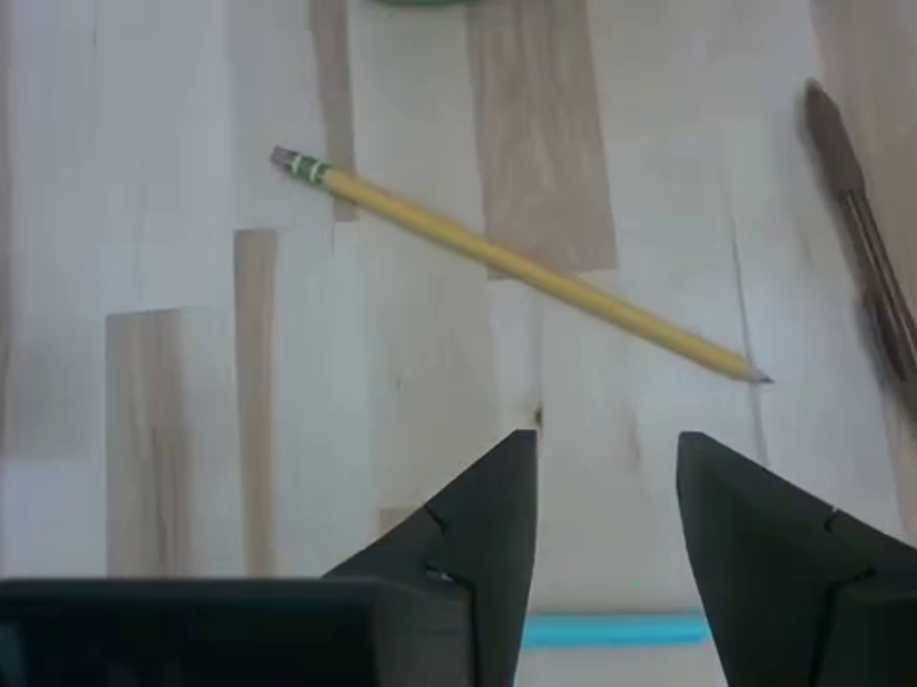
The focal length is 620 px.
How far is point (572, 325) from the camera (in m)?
0.218
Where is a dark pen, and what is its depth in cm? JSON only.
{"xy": [889, 315], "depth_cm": 22.2}
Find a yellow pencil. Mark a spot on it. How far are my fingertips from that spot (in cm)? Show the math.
Where the fingertips would meet: pixel (611, 453), depth ≈ 10.9 cm
Yellow pencil: pixel (430, 226), depth ≈ 21.7 cm
Ahead = object depth - fingertip depth = 21.7 - 10.9 = 10.8 cm
Right of the fingertips ≈ -5.3 cm
Down from the fingertips ≈ -6.1 cm
Straight-line distance = √(ahead² + right² + down²) = √(10.8² + (-5.3)² + (-6.1)²) = 13.5 cm
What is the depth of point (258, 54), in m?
0.227
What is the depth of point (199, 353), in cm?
21.1
